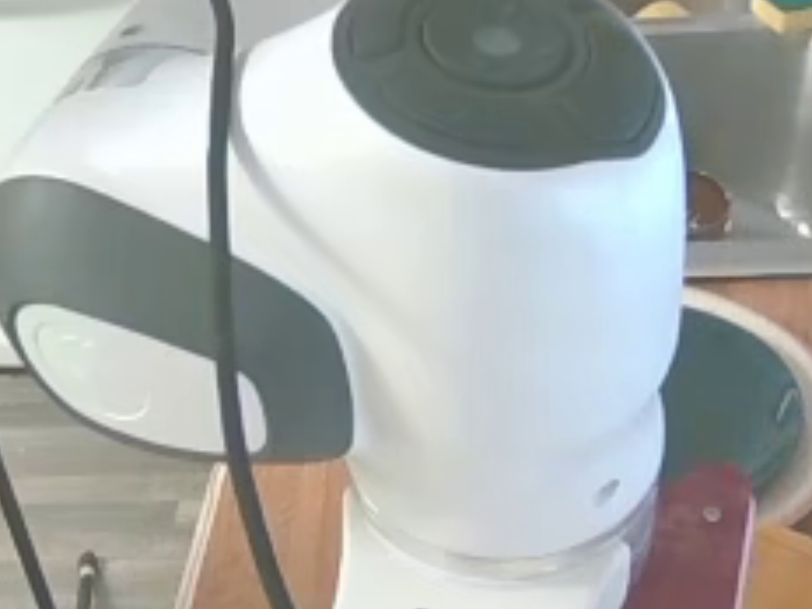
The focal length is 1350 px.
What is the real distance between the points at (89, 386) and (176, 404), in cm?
2.9
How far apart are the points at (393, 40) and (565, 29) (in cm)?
3.7
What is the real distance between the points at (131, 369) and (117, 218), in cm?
3.9
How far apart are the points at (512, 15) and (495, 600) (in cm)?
15.3
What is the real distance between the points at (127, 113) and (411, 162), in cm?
8.2
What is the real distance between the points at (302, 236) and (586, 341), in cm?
6.5
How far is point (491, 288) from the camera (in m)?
0.28
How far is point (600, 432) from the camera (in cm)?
31.7
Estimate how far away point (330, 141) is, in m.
0.28
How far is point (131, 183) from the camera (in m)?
0.31
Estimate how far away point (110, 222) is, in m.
0.31
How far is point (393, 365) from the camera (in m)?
0.31
